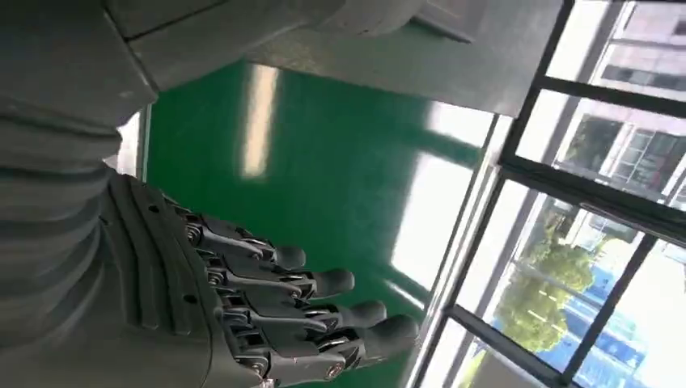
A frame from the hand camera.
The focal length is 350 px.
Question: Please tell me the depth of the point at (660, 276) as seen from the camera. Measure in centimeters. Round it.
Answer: 200 centimeters.

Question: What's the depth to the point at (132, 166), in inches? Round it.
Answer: 12 inches.

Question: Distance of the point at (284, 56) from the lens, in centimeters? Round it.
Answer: 32 centimeters.

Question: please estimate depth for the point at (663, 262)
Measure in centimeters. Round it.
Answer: 199 centimeters.

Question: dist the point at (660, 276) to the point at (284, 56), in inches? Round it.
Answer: 102 inches.

